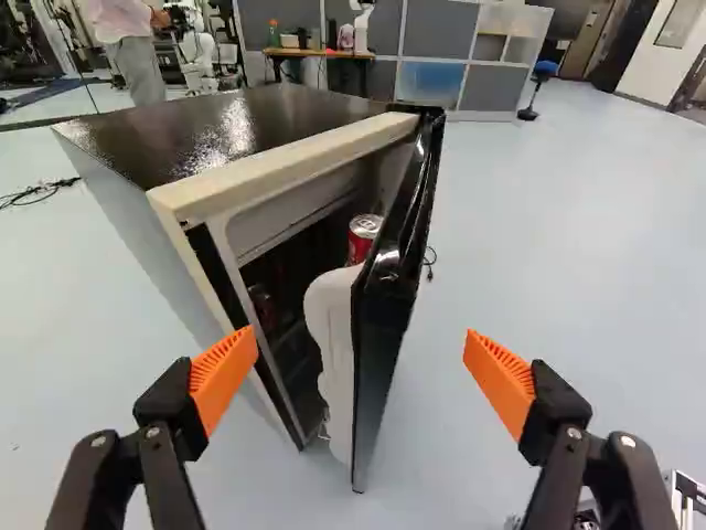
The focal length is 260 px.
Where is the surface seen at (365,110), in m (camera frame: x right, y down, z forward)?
(0.003, -0.294, 0.464)

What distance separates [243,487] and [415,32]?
13.035 ft

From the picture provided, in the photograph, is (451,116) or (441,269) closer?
(441,269)

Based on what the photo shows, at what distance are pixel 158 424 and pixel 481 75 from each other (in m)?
4.296

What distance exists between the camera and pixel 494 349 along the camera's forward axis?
153mm

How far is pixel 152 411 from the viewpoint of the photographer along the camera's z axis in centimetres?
10.1

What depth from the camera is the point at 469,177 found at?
2.227 meters

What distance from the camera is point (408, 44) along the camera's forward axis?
9.488 ft

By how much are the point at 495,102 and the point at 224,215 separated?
14.230 feet

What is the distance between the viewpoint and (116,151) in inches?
11.64

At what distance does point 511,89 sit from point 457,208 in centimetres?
278.4

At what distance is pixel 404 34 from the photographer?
2824 mm

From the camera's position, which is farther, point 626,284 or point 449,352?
point 626,284

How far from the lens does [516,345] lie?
41.19 inches

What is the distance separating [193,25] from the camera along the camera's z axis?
190.2cm

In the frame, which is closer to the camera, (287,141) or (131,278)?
(287,141)

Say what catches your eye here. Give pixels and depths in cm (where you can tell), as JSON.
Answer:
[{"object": "small dark fridge", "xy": [255, 139], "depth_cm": 33.7}, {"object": "red can", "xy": [362, 236]}, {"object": "partly open door", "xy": [381, 364]}]

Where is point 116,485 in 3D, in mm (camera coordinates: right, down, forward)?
(-97, 82, 99)
